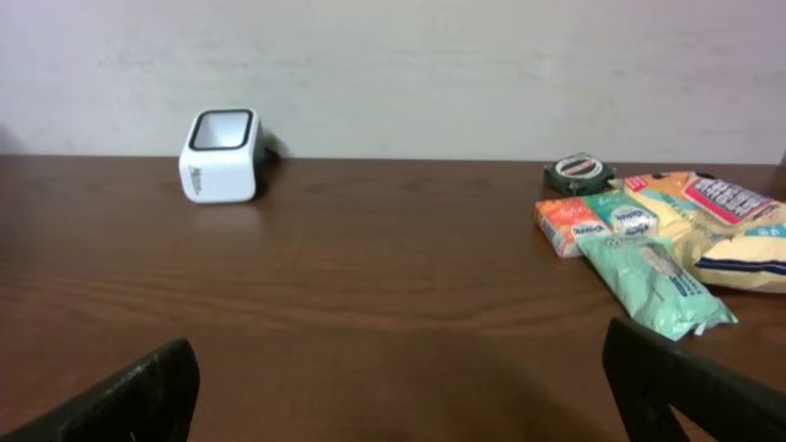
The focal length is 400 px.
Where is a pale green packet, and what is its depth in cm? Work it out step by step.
Pixel: (667, 301)
Endpoints: (626, 309), (677, 264)
Apparent size = sqrt((677 - 626)**2 + (309 - 264)**2) = 68 px
Physical size ~ 5.6 cm
Distance = focal length * physical size / apparent size = 400 * 5.6 / 68 = 32.9 cm
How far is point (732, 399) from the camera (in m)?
0.061
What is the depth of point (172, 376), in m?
0.080
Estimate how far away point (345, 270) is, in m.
0.388
